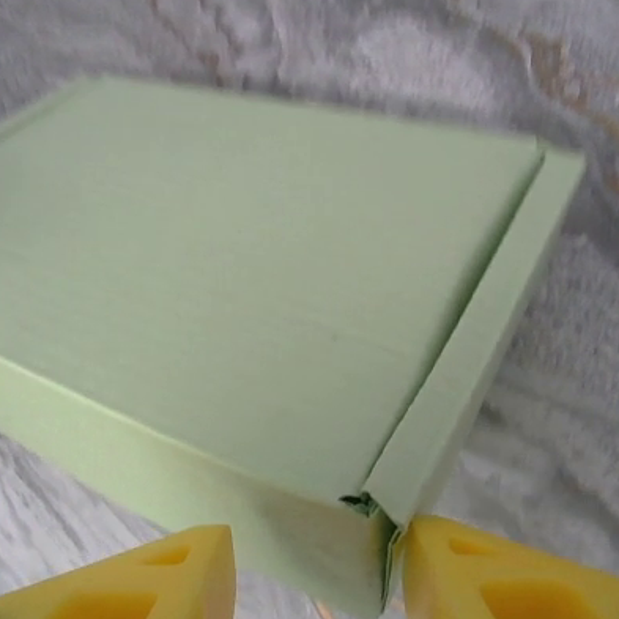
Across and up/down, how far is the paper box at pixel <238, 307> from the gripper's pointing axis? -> 1.4 centimeters to the left / 2.3 centimeters up.
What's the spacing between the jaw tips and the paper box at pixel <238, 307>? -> 4.7 centimeters.
